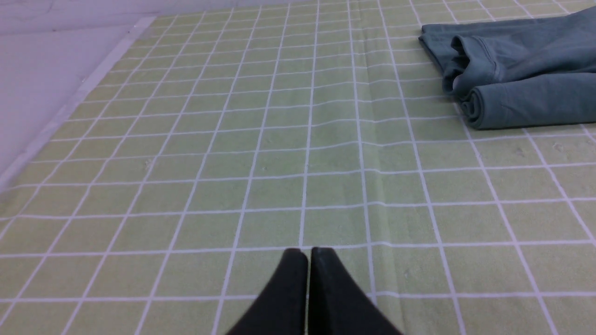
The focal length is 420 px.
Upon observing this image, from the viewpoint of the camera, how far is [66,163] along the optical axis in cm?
41.0

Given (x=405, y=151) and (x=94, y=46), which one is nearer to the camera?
(x=405, y=151)

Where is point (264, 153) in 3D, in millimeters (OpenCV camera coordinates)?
(-33, -18, 387)

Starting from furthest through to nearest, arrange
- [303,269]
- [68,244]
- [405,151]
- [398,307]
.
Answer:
1. [405,151]
2. [68,244]
3. [398,307]
4. [303,269]

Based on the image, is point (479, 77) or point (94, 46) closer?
point (479, 77)

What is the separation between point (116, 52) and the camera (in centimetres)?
62.7

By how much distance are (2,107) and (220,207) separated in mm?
396

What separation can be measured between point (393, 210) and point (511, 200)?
8.5 centimetres

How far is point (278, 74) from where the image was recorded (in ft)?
1.68

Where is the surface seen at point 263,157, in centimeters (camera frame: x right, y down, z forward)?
(-3.3, -1.5, 38.2)

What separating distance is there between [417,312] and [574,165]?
18.8 centimetres

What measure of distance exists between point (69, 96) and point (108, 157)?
0.20 m

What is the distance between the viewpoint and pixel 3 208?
36.4 cm

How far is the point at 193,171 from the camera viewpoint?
1.237 ft

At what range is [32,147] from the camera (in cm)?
44.1

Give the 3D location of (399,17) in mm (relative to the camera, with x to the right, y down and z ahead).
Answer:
(144, -225, 610)

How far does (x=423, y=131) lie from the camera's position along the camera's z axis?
0.38m

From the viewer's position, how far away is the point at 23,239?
331 millimetres

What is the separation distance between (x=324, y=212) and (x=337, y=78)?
8.61 inches

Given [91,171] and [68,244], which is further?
[91,171]

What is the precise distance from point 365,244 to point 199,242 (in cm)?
12.0

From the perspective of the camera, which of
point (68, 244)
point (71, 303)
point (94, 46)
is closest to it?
point (71, 303)

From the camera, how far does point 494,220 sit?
0.29 m
